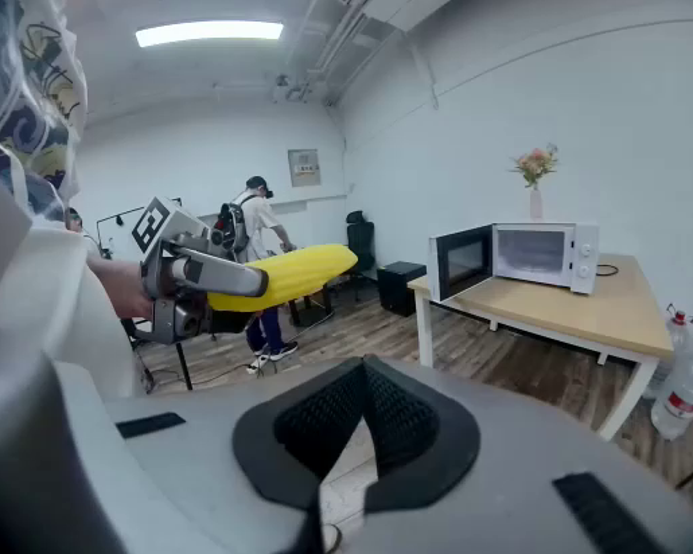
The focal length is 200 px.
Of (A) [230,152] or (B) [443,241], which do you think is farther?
(A) [230,152]

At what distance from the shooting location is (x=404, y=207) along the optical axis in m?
2.07

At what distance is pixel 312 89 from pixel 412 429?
10.723ft

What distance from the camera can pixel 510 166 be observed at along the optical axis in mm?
1039

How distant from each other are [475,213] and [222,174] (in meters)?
2.77

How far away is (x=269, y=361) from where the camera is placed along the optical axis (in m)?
1.67

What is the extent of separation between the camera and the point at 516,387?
0.91 metres

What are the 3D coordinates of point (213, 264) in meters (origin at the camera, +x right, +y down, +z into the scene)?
(-0.119, -0.010, 0.167)

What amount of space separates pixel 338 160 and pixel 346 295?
1.98 metres

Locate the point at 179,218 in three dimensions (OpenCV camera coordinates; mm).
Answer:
(-174, -56, 176)

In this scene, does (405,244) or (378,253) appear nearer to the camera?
(405,244)

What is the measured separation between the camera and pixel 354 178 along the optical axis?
2.66 meters

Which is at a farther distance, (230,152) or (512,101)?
(230,152)

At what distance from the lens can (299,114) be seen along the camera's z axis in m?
2.32

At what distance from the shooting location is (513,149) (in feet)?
3.20

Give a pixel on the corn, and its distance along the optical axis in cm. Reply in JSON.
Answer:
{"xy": [276, 274], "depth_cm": 17.8}

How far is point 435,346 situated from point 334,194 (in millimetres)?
2385

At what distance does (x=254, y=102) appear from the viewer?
2.02 metres
